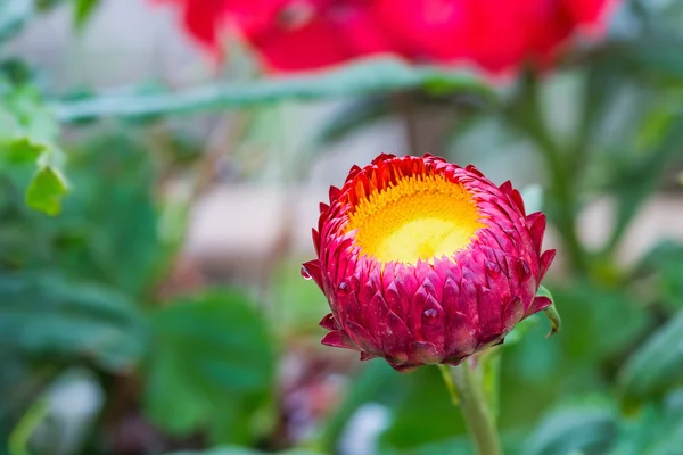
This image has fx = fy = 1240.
the green leaf at (278, 92) distance from viewpoint (inches) = 10
the yellow disc floret at (416, 220) distance from viewpoint (inches) = 7
the strawflower bloom at (425, 262) distance from viewpoint (inches) = 6
Euclidean the strawflower bloom at (425, 262)–the green leaf at (278, 92) (inches) = 4
